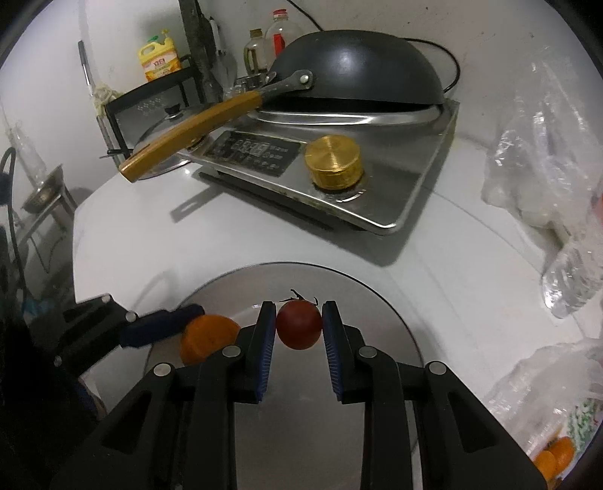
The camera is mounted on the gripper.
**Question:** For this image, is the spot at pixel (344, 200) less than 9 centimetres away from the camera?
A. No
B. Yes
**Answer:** A

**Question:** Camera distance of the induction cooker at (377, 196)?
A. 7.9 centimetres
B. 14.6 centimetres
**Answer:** B

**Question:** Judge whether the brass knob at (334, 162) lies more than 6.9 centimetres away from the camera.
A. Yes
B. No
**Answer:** A

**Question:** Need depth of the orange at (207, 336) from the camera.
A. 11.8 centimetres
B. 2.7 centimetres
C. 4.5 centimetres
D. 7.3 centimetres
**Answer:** A

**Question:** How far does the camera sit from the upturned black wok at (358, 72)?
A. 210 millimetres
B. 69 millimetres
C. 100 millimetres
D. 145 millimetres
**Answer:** A

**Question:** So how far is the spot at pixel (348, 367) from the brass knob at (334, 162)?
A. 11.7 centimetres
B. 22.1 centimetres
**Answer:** A

